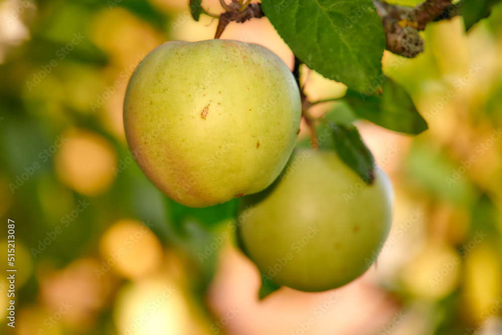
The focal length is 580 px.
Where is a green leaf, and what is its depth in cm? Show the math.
Pixel: (388, 109)
Edges: (345, 94), (426, 124)
Size in the image = √((426 − 345)² + (124 − 94)²) = 86 px
Physical size ≈ 4.2 cm
Depth = focal length × physical size ÷ size in the image = 580 × 4.2 ÷ 86 = 28.3 cm
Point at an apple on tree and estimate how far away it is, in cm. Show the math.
Pixel: (211, 119)
Edges: (126, 129), (299, 108)
Size in the image = √((299 − 126)² + (129 − 108)²) = 174 px
Physical size ≈ 6.9 cm
Depth = focal length × physical size ÷ size in the image = 580 × 6.9 ÷ 174 = 23.0 cm
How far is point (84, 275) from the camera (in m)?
0.38
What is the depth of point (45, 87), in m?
0.36
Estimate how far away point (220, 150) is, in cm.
22.8
